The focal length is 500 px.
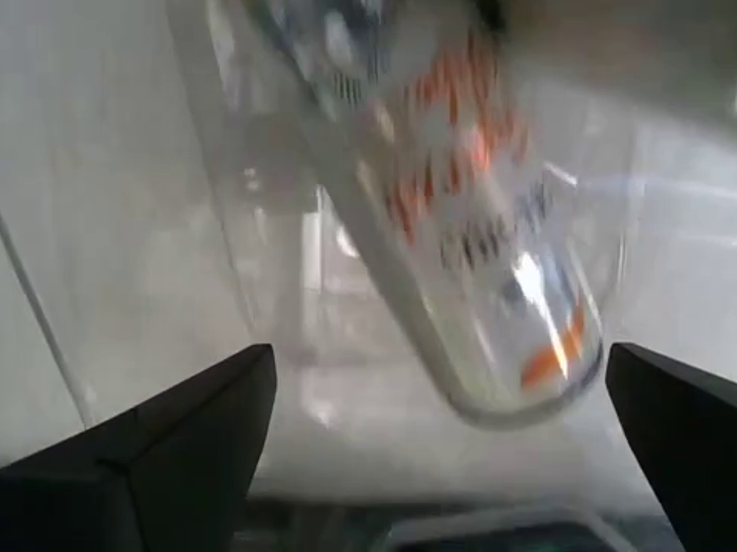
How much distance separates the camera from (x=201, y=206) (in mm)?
170

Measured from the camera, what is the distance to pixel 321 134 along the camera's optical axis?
158mm

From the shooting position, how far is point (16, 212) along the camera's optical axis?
0.554ft

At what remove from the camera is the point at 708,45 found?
149 mm

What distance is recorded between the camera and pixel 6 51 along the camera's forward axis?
146mm

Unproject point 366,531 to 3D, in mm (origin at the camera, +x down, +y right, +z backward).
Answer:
(129, -1, -251)

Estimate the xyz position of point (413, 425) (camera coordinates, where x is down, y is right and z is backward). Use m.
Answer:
(0.066, 0.021, -0.221)

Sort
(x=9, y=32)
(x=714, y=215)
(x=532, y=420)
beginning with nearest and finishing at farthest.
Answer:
(x=9, y=32) < (x=714, y=215) < (x=532, y=420)

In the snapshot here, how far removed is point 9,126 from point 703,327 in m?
0.263

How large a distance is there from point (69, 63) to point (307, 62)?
0.223 feet

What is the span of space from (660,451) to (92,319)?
0.186 meters

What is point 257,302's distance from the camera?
0.188 m

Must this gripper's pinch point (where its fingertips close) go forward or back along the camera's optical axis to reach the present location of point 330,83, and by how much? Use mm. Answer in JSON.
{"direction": "forward", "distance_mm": 41}

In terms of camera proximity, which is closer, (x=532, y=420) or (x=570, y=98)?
(x=570, y=98)

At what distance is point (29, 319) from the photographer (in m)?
0.188

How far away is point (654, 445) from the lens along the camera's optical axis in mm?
86

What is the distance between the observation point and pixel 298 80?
15.1 cm

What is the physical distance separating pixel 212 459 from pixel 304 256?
0.352 ft

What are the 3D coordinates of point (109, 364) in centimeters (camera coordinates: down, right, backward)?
(3.4, -10.0, -19.9)

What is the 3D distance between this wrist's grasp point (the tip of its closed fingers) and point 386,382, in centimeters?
10.4

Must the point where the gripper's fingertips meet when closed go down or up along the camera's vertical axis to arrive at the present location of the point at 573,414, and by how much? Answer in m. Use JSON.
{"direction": "down", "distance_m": 0.045}

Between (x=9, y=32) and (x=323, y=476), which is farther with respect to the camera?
(x=323, y=476)

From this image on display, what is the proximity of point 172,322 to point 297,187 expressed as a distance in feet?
0.236

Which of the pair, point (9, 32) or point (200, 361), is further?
point (200, 361)

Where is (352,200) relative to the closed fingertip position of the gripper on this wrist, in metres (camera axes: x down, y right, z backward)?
(-0.044, -0.023, -0.060)

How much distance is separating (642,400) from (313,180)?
11.7 cm

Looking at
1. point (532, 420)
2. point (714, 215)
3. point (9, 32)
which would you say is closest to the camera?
point (9, 32)
